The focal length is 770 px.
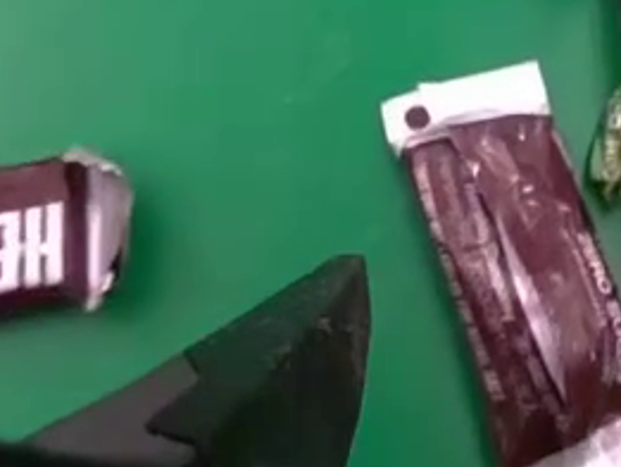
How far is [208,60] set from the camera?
0.161 meters

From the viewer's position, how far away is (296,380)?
0.083 m

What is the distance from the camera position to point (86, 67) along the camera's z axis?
163 millimetres

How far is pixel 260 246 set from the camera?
0.149 metres

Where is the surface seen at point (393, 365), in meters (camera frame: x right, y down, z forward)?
(0.015, 0.023, 0.140)

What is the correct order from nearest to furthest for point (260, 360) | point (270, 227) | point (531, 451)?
point (260, 360)
point (531, 451)
point (270, 227)

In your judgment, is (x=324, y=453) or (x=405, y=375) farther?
(x=405, y=375)

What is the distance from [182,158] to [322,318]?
75 millimetres

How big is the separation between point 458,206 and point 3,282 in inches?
3.04

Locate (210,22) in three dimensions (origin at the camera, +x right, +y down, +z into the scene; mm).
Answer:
(-20, -43, 164)

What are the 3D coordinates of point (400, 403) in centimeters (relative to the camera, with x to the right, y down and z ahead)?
(1.6, 3.0, 13.9)

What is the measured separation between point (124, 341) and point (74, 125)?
0.044 metres

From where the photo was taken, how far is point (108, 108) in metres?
0.160

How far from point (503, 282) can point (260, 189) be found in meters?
0.050

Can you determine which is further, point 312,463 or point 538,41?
point 538,41

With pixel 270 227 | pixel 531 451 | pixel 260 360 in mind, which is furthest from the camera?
pixel 270 227

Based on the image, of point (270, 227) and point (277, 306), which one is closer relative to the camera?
point (277, 306)

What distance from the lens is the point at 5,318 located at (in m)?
0.150

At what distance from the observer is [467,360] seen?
139 mm

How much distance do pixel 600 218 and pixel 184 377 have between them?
0.320ft

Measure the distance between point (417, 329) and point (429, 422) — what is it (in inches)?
0.64

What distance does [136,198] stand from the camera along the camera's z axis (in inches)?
6.08

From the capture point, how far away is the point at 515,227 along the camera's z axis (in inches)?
5.32
